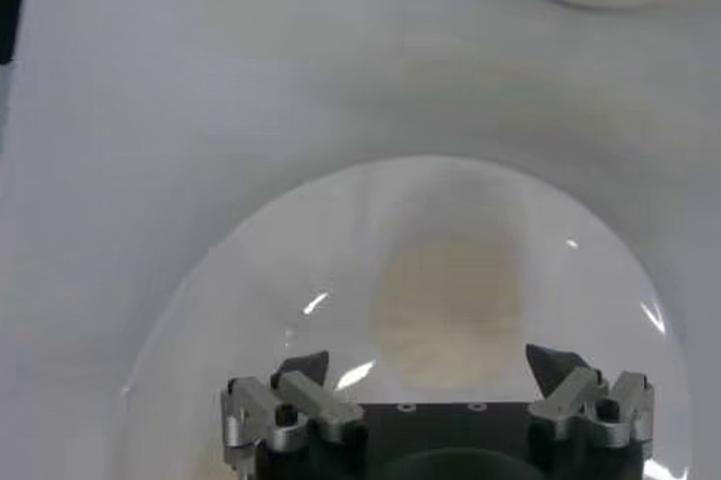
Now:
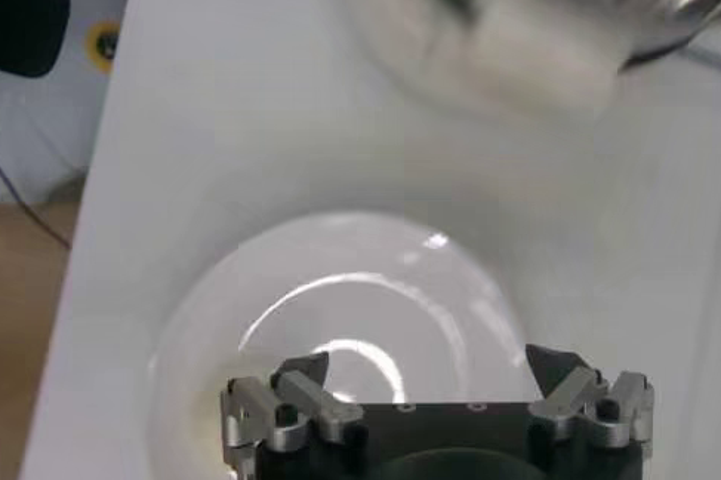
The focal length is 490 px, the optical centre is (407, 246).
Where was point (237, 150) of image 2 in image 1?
[234, 73]
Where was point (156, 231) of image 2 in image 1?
[117, 203]
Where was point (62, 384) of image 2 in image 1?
out of view
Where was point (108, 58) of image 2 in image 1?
hidden
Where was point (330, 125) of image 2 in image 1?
[371, 31]
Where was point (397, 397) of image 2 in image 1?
hidden
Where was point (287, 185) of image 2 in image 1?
[314, 124]
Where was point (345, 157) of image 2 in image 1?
[396, 78]
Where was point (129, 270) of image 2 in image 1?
[80, 265]
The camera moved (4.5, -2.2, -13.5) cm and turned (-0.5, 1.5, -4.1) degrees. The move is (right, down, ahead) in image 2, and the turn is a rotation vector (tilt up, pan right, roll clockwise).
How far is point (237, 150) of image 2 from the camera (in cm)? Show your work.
Same point in image 1: (234, 73)
Lens distortion: small
Corrected for the turn = (234, 73) rotated by (0.5, -1.5, 4.1) degrees = (232, 54)
Shift in y = 54 - 150 = -96 px
Pixels from centre = 54 - 246 = -192 px
Depth = (focal length * move down - pixels from centre * move ahead) / shift = (490 * (-2.2) - (-192) * (-13.5)) / (-96) = (-1078 - 2592) / (-96) = -3670 / (-96) = 38.2 cm
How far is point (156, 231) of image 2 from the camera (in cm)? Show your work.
Same point in image 1: (117, 203)
Lens distortion: small
Corrected for the turn = (117, 203) rotated by (0.5, -1.5, 4.1) degrees = (103, 177)
Shift in y = 177 - 231 = -54 px
Pixels from centre = 177 - 246 = -69 px
Depth = (focal length * move down - pixels from centre * move ahead) / shift = (490 * (-2.2) - (-69) * (-13.5)) / (-54) = (-1078 - 931.5) / (-54) = -2009.5 / (-54) = 37.2 cm
